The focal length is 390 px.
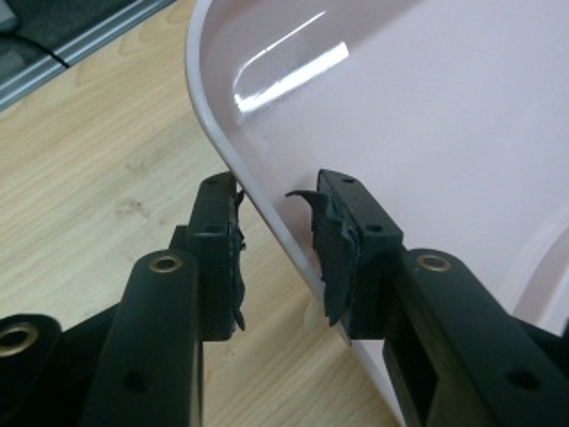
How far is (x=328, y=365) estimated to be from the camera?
23.8 cm

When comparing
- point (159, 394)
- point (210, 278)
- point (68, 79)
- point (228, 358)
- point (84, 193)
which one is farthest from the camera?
point (68, 79)

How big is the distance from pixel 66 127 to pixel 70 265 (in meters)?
0.104

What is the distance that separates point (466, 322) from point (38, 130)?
30.1 centimetres

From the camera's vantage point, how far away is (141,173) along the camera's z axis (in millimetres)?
263

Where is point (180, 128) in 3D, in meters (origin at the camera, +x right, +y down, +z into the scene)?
(-0.077, -0.062, 0.277)

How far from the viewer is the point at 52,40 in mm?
1006

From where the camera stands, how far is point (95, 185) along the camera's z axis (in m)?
0.257

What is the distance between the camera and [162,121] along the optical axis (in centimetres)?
27.7

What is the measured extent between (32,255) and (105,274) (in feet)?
0.168

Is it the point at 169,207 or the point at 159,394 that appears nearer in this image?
the point at 159,394

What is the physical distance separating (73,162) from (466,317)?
0.271 metres

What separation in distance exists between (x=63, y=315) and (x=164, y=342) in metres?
0.216

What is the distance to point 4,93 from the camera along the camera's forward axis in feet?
3.101

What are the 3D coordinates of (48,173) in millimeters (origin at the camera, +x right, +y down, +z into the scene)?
(-166, -28, 257)

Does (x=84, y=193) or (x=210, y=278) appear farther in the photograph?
(x=84, y=193)

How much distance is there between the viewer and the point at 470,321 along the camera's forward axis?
6.4cm

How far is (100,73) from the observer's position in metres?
0.284

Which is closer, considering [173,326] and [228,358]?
[173,326]

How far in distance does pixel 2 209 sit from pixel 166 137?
12.2 centimetres

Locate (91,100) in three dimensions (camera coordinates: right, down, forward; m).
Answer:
(-0.145, -0.085, 0.277)

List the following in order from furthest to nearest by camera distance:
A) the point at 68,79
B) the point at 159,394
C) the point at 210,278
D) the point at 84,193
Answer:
the point at 68,79
the point at 84,193
the point at 210,278
the point at 159,394

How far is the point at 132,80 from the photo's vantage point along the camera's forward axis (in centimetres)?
28.5
